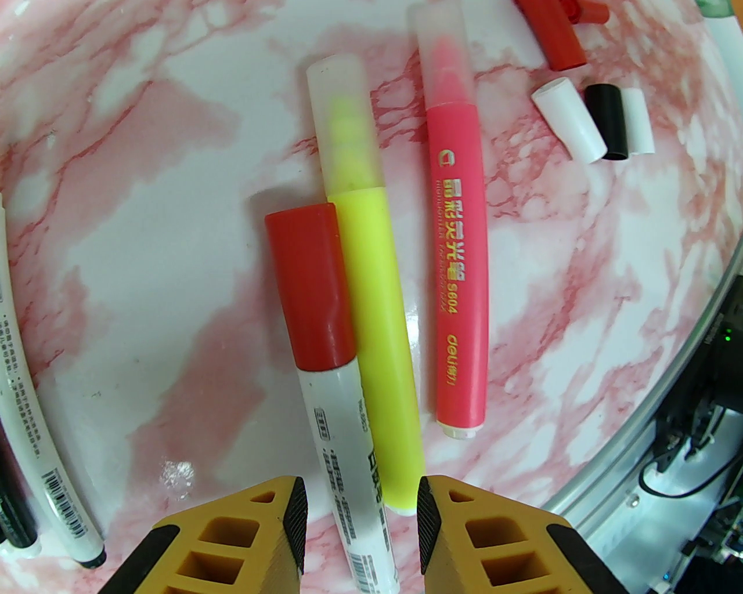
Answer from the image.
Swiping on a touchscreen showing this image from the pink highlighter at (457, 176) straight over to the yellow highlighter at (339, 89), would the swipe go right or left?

left

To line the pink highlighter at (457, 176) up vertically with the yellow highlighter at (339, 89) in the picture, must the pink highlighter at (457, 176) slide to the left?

yes

